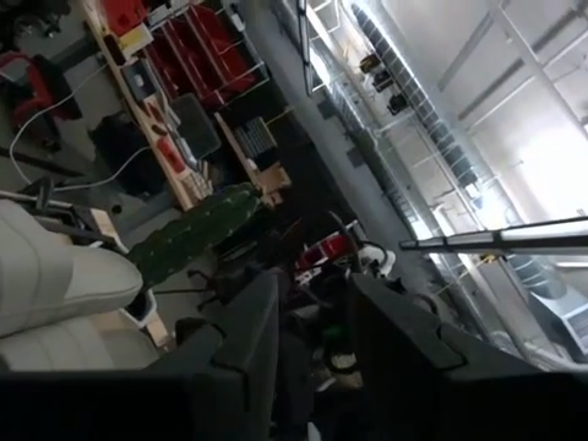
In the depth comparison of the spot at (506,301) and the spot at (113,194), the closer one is the spot at (113,194).
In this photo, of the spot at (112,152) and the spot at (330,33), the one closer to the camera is the spot at (112,152).
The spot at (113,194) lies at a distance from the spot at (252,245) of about 208 centimeters.
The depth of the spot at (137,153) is 241 centimeters.
